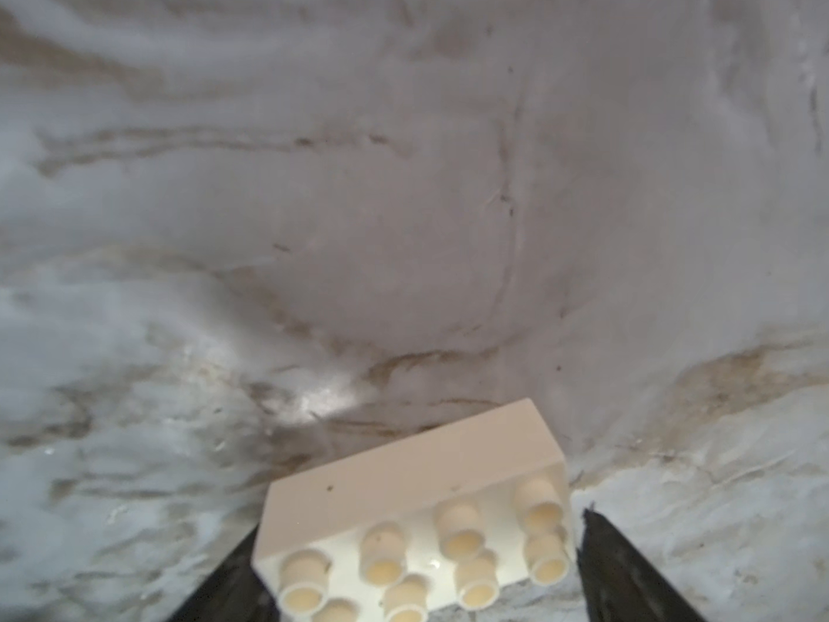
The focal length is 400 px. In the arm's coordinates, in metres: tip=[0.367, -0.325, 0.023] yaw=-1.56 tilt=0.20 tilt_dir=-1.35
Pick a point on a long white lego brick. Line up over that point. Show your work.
Long white lego brick: pixel (412, 512)
Where the gripper would land: (427, 501)
Offset right in the picture ≈ -0.007 m
Offset up in the picture ≈ 0.023 m (measured parallel to the ground, though from here the point appears below the landing spot)
Picture right, in the arm's axes = (cos(yaw), sin(yaw)) = (cos(-1.56), sin(-1.56)) = (0.011, -1.000)
Picture up, in the arm's axes = (-sin(yaw), cos(yaw)) = (1.000, 0.011)
Move = offset right * picture right + offset up * picture up = -0.007 * (0.011, -1.000) + 0.023 * (1.000, 0.011) = (0.023, 0.007) m
New position = tip + move = (0.367, -0.325) + (0.023, 0.007) = (0.390, -0.318) m
Length of the move = sqrt(0.023^2 + 0.007^2) = 0.024 m
Lined up to begin with (within 0.02 m)? 0.024 >= 0.02, so no
